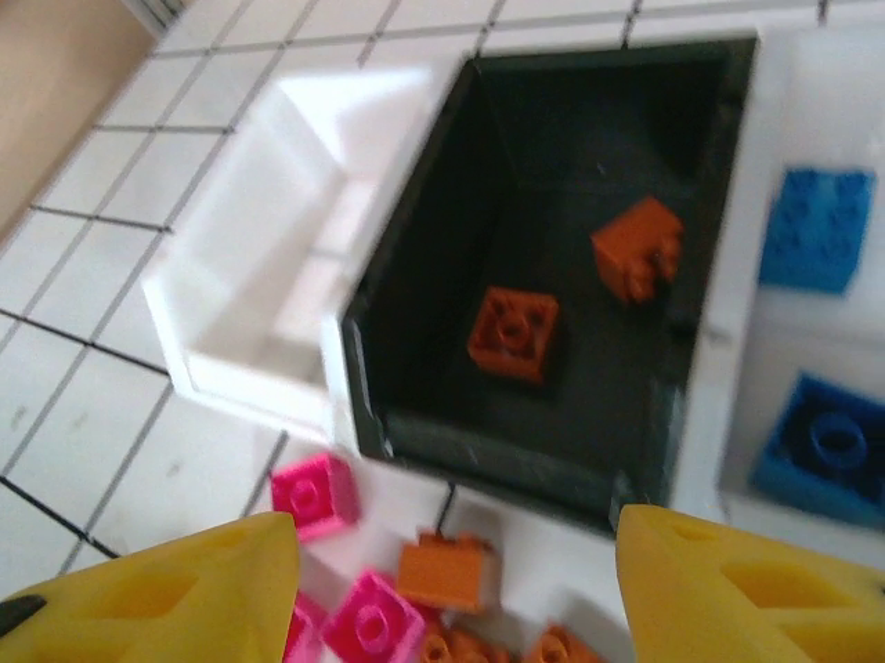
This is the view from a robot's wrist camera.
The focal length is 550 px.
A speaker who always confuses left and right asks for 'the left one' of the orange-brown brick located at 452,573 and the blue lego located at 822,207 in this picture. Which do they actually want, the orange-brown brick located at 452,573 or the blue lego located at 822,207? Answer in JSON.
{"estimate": "the blue lego"}

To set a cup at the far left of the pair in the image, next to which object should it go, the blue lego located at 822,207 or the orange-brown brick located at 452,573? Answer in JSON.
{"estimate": "the orange-brown brick"}

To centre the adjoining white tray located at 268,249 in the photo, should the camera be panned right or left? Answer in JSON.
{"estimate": "left"}

